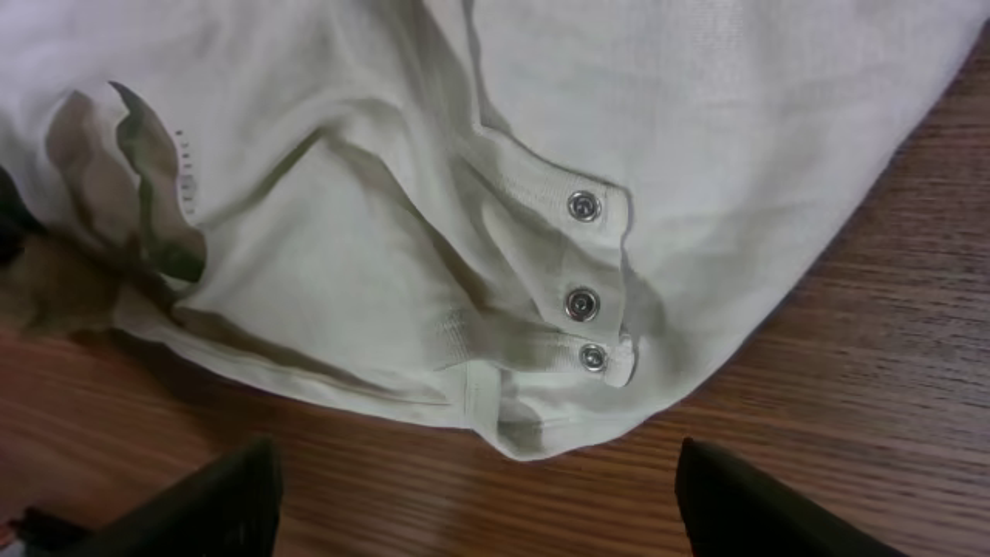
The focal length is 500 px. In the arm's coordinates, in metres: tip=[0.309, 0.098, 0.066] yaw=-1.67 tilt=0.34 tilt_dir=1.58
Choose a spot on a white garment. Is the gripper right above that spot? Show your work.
White garment: pixel (723, 113)
Where the gripper would land: (566, 294)
Gap right in the picture ≈ 0.034 m
Gap up in the picture ≈ 0.055 m
Picture right, in the arm's axes = (cos(yaw), sin(yaw)) = (cos(-1.67), sin(-1.67)) = (-0.099, -0.995)
Picture up, in the arm's axes = (-sin(yaw), cos(yaw)) = (0.995, -0.099)
Move = gap right × picture right + gap up × picture up = 0.034 × (-0.099, -0.995) + 0.055 × (0.995, -0.099) = (0.051, -0.039) m
Goal = tip + move = (0.309, 0.098) + (0.051, -0.039) = (0.360, 0.059) m
Distance to move = √(0.051² + (-0.039)²) = 0.064 m
Lined up (within 0.02 m)? 0.064 ≥ 0.02, so no
